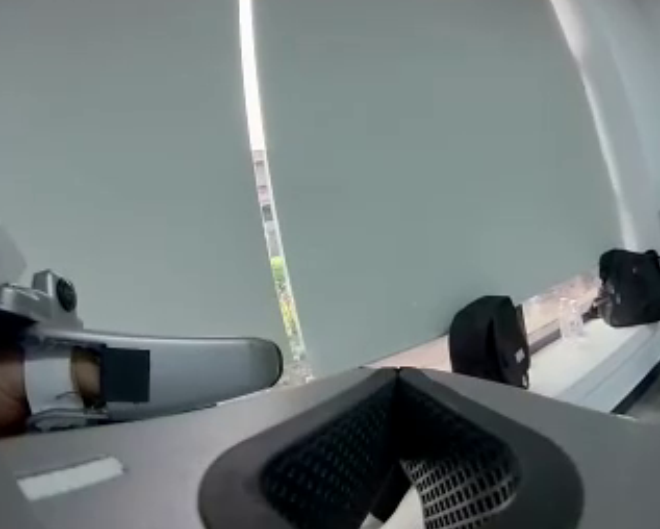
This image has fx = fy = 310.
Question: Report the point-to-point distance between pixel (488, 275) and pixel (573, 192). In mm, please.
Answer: 681 millimeters

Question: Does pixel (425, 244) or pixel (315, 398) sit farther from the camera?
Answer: pixel (425, 244)

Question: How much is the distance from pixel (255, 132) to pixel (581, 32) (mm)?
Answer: 1866 millimeters

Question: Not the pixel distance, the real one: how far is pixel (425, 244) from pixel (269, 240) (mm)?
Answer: 497 millimeters

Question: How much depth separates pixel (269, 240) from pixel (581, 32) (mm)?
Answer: 182 millimeters

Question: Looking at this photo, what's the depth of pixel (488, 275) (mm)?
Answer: 1063 millimeters

